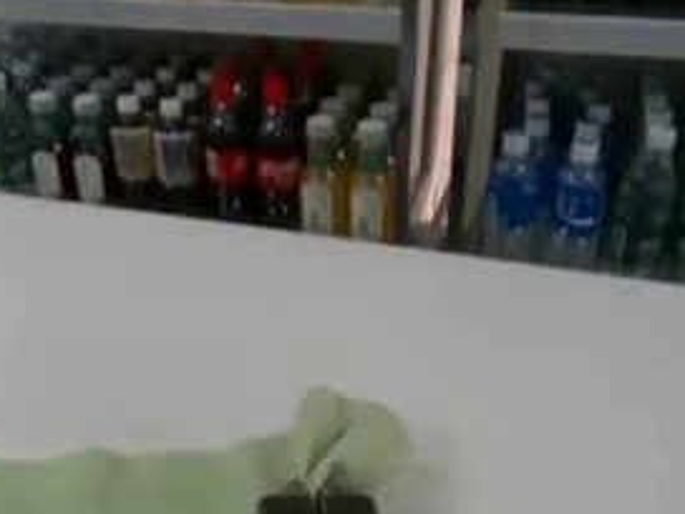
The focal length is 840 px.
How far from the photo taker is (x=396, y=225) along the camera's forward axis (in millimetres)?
1111

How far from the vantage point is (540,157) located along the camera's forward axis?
3.499 ft

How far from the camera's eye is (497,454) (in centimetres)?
24.0

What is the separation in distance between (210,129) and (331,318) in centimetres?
87.6

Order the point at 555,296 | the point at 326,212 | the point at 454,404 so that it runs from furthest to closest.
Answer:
the point at 326,212 > the point at 555,296 > the point at 454,404

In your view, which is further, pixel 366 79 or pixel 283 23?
pixel 366 79

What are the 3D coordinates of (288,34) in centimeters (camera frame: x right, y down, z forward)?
(-6.8, -27.0, 104.4)

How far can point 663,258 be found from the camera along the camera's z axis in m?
1.057

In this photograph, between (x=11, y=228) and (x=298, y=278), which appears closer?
(x=298, y=278)

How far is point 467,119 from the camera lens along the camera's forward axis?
1.013m

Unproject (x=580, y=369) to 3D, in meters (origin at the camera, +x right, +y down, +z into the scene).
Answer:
(0.077, 0.037, 0.274)

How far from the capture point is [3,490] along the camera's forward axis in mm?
226

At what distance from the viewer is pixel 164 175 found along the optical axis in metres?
1.195

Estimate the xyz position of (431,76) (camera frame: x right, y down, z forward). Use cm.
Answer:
(9.5, -19.3, 92.7)

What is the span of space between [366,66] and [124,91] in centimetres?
36.5

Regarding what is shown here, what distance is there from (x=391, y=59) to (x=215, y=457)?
3.406 feet

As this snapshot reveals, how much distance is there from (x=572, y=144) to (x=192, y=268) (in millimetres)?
819

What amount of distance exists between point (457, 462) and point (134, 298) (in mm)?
142

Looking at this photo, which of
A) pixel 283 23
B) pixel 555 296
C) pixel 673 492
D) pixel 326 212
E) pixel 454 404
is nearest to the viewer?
pixel 673 492

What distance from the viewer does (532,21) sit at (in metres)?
0.961

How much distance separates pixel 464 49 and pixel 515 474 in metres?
0.779

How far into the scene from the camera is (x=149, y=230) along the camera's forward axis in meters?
0.362

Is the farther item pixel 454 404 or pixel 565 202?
pixel 565 202
